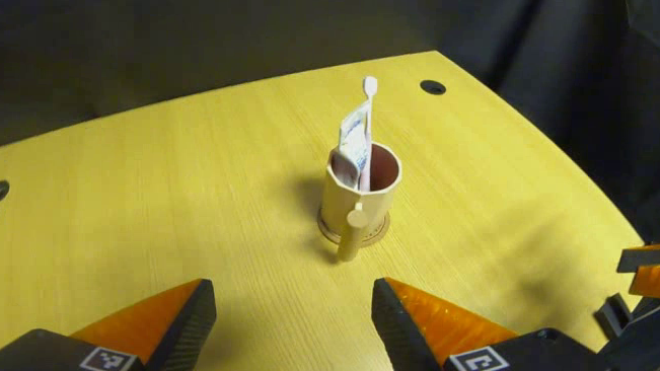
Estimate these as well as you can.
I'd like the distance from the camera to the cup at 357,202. I'd say 0.307 m.
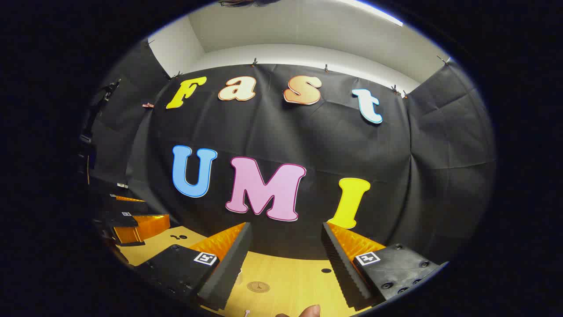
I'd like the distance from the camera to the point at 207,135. I'd say 0.684 m.
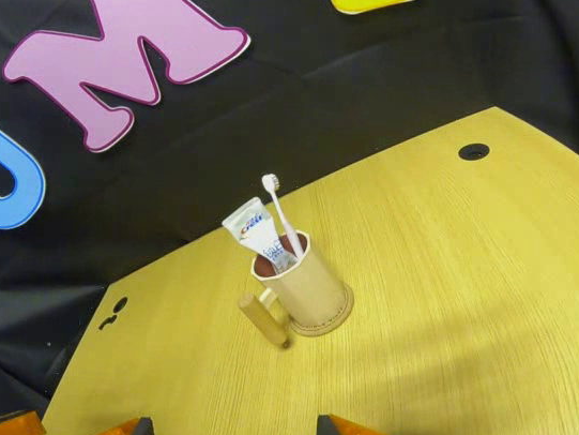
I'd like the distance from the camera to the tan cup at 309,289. I'd say 0.372 m.
